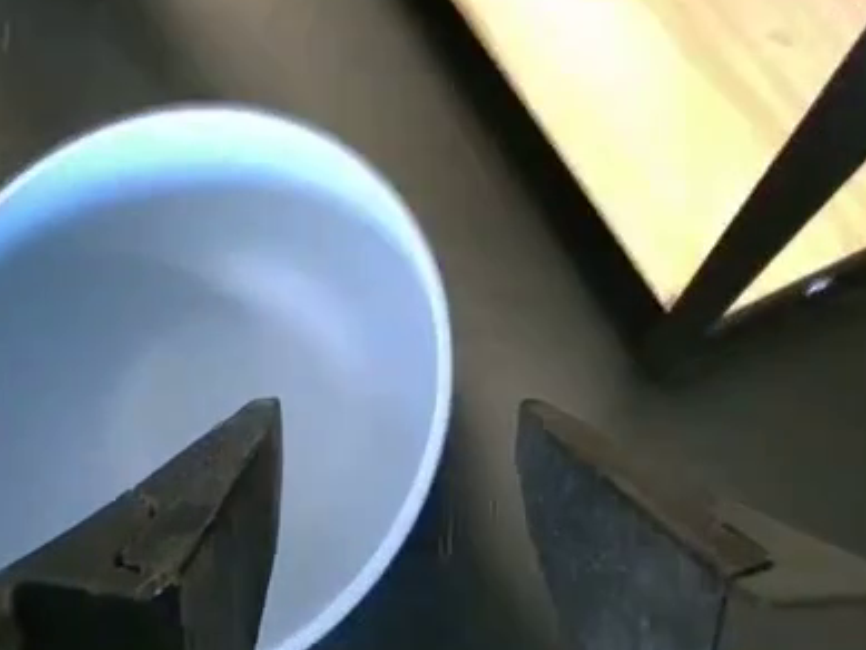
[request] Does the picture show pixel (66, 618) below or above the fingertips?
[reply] below
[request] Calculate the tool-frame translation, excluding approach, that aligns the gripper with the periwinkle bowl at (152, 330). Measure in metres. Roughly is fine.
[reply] left: 0.07, down: 0.04
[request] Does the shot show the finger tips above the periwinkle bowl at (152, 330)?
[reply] no
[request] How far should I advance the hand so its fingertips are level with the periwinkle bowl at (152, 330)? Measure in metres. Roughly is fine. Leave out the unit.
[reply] 0.13
